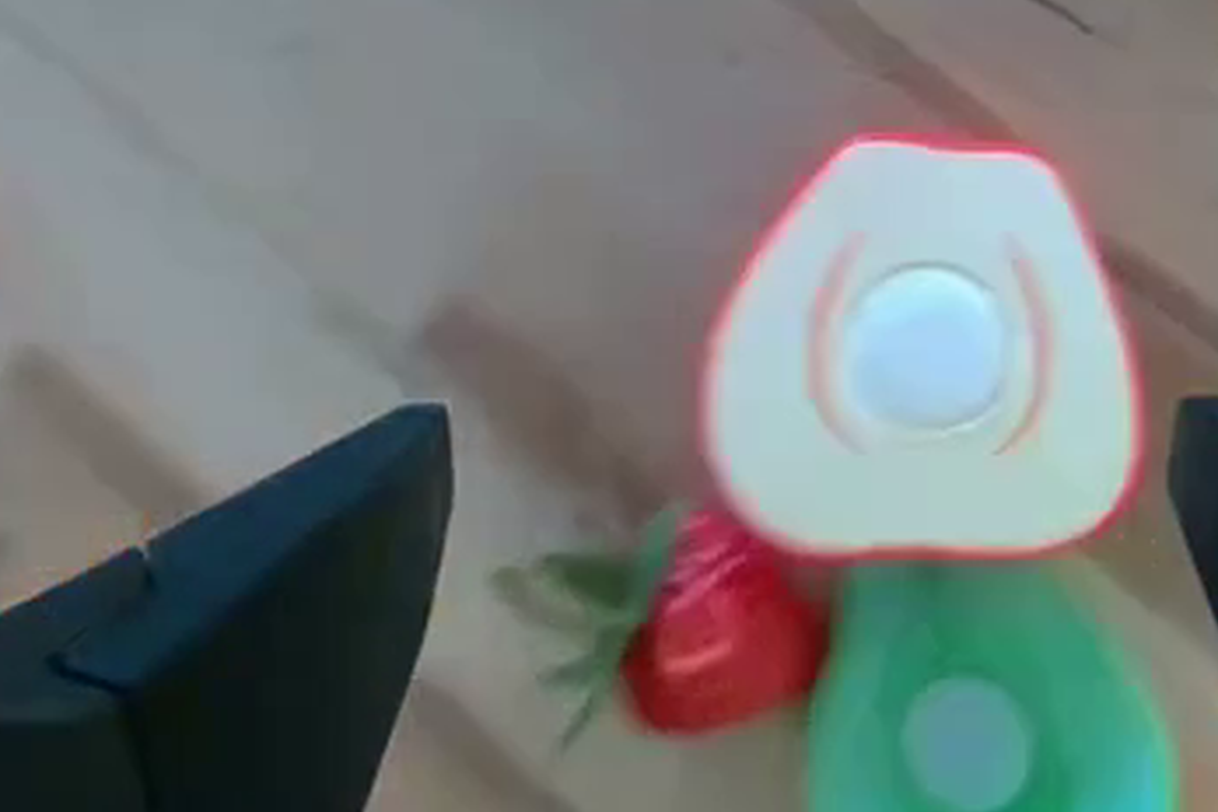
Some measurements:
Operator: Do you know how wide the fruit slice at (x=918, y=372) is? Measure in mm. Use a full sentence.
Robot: The fruit slice at (x=918, y=372) is approximately 52 millimeters in width.
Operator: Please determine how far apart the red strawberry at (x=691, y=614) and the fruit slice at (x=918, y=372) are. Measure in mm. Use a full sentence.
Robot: The distance from the red strawberry at (x=691, y=614) to the fruit slice at (x=918, y=372) is 47 millimeters.
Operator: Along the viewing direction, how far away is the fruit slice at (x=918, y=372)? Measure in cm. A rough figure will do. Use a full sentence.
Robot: The depth of the fruit slice at (x=918, y=372) is 14 centimeters.
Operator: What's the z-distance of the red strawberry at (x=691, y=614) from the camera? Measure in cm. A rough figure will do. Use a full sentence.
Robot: From the viewpoint of this photo, the red strawberry at (x=691, y=614) is 16 centimeters away.
